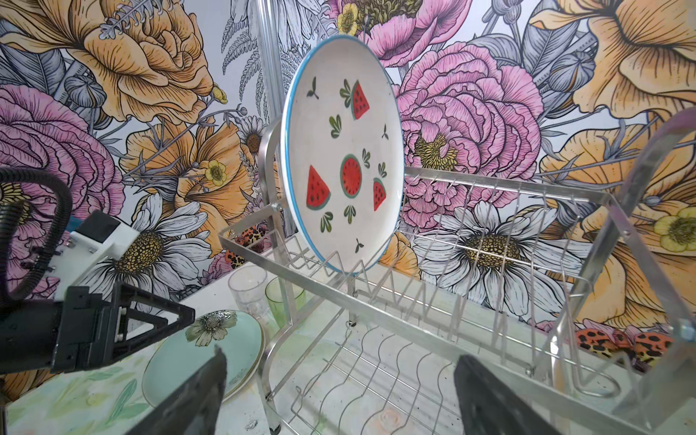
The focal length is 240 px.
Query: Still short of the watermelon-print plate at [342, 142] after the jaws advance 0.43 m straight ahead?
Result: no
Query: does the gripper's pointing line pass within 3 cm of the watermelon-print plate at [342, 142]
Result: no
